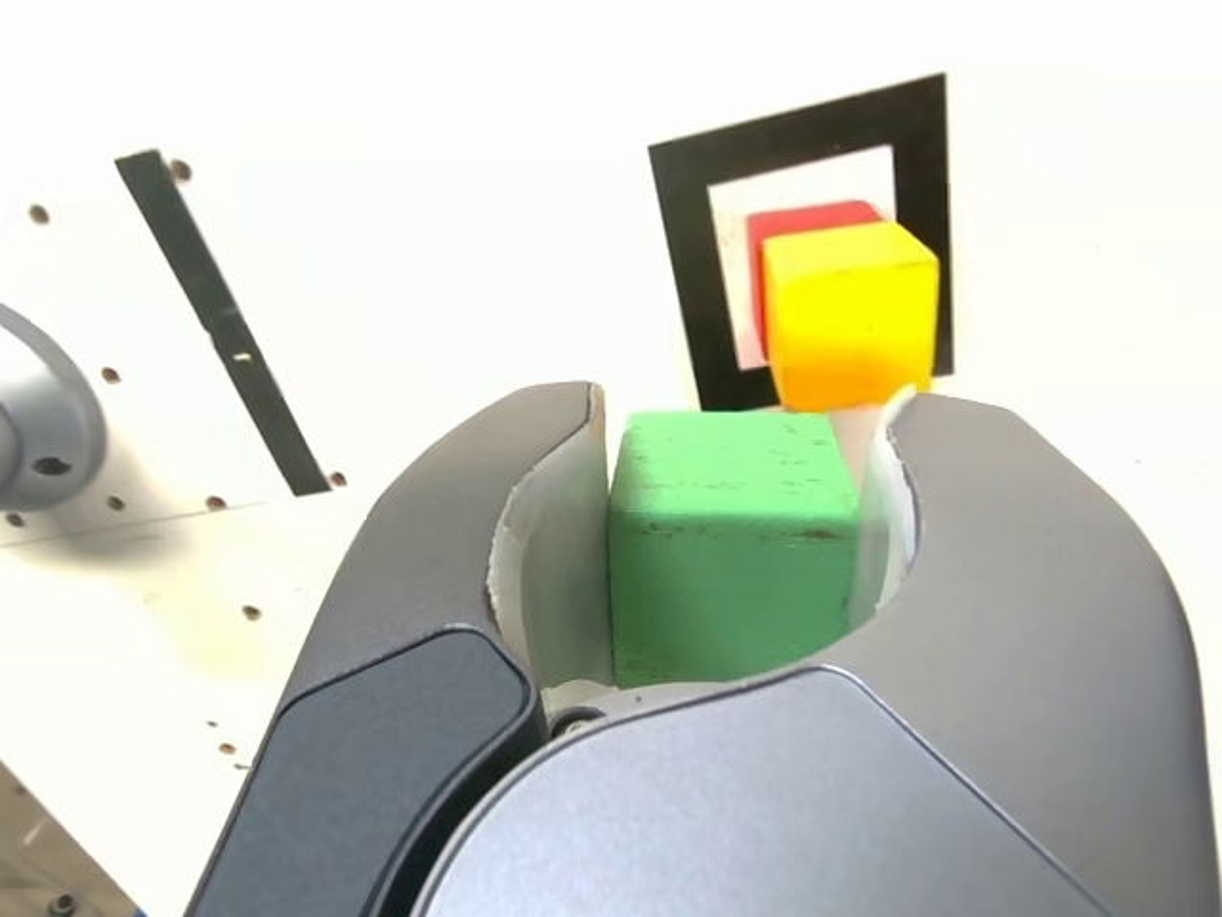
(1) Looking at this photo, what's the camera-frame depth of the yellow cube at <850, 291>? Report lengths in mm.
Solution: 192 millimeters.
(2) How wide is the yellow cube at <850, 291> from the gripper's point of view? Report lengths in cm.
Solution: 4.3 centimeters.
